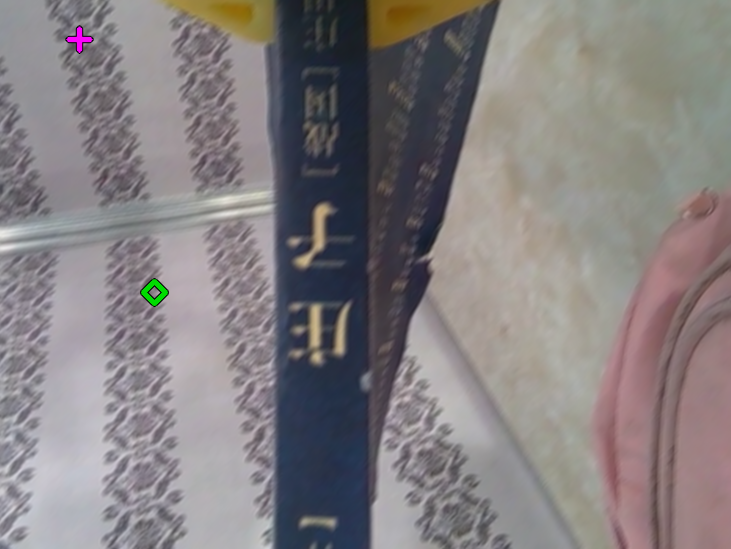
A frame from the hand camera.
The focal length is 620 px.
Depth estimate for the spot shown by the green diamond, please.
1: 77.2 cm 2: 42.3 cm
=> 1: 77.2 cm
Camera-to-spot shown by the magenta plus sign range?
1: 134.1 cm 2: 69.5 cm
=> 2: 69.5 cm
